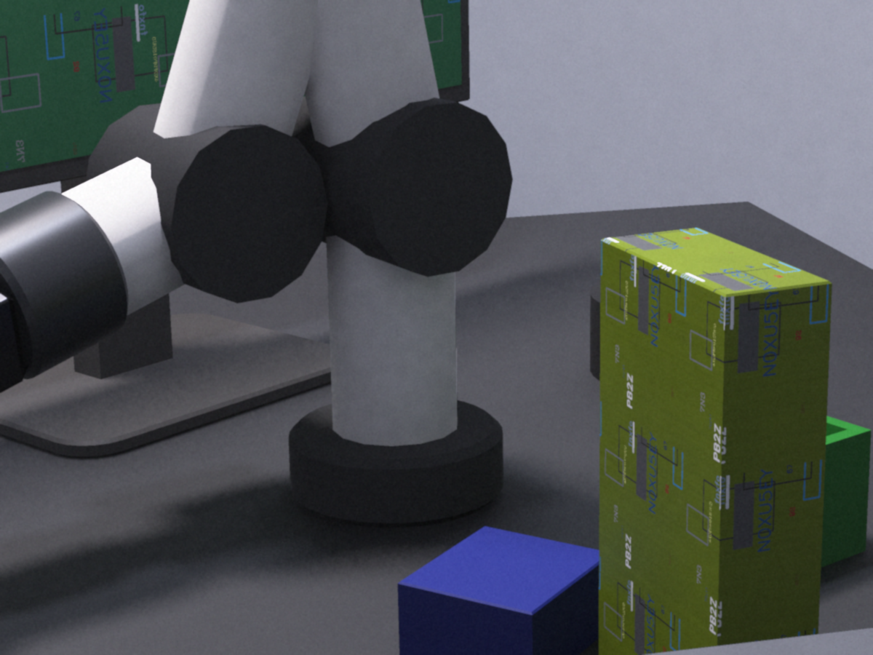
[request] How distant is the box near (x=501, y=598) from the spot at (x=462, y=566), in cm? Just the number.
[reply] 3.6
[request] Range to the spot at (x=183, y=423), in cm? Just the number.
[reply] 104.4
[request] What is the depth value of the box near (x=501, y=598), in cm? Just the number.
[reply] 74.2
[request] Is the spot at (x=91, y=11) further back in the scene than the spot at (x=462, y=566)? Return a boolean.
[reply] true
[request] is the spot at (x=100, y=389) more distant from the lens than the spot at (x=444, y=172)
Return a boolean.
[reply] true
